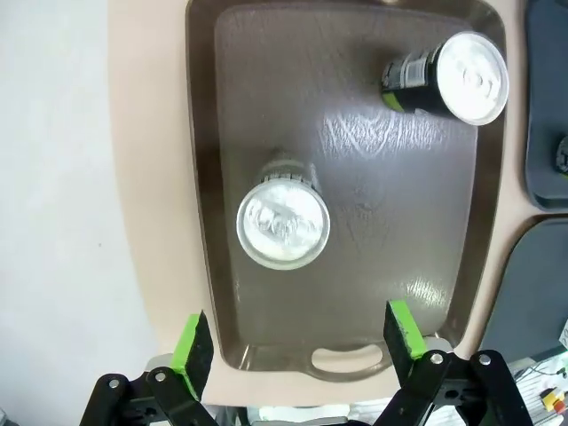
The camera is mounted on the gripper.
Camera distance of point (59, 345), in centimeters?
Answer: 37.9
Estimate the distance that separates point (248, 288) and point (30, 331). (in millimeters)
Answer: 386
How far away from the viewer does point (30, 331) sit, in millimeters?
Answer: 375
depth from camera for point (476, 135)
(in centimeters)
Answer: 27.1
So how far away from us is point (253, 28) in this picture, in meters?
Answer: 0.242
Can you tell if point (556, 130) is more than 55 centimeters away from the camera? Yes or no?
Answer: No.
